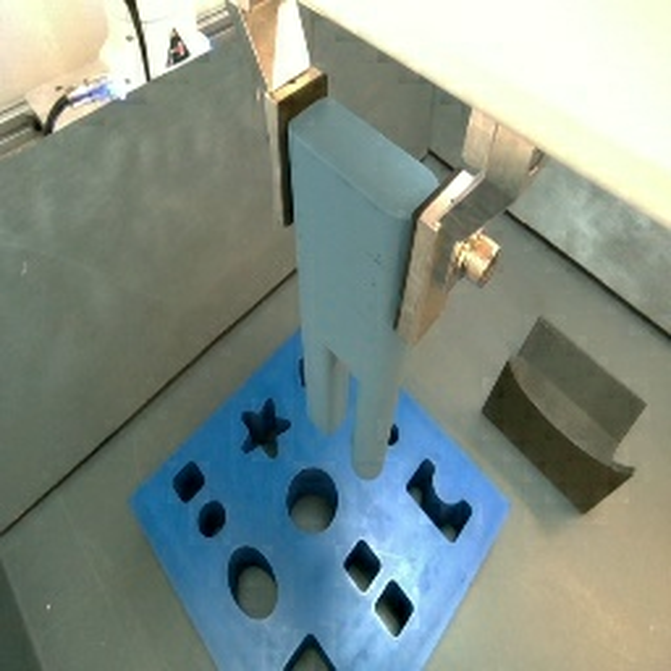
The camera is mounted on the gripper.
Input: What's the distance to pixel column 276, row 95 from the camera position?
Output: 5.4 inches
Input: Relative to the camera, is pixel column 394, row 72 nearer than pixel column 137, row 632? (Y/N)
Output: N
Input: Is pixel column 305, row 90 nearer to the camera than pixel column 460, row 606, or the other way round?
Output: pixel column 305, row 90
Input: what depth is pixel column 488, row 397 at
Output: 16.7 inches
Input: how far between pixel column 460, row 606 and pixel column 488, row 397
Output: 6.2 inches
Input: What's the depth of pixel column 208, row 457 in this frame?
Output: 14.0 inches
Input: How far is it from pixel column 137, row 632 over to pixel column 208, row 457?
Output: 4.7 inches
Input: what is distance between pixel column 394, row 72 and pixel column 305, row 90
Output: 19.1 inches
